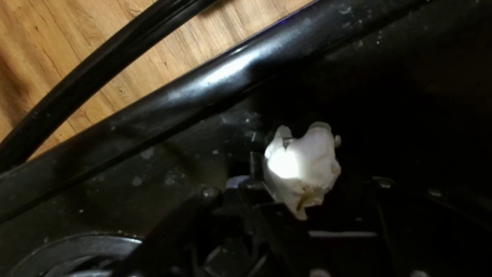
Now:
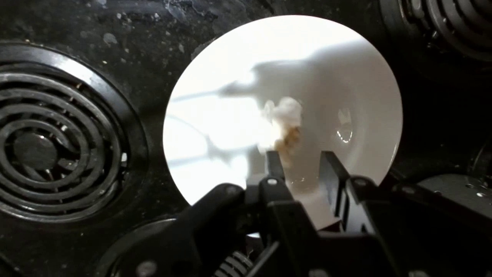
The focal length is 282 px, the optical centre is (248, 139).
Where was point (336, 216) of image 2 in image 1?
on the gripper
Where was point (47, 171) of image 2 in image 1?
out of view
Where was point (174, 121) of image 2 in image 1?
out of view
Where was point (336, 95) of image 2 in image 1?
out of view
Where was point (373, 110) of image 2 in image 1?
out of view
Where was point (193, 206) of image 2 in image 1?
on the gripper
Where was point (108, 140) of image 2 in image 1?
out of view
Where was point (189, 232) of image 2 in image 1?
on the gripper
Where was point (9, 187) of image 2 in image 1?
out of view
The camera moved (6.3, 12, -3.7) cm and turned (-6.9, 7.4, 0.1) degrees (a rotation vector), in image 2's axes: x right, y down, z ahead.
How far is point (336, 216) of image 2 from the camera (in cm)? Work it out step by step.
In image 1: it moves with the camera, so can't triangulate
Depth by eye ~ 14.4 cm
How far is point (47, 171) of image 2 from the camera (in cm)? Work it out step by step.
In image 1: out of view, so can't triangulate
Depth by eye ~ 26.3 cm
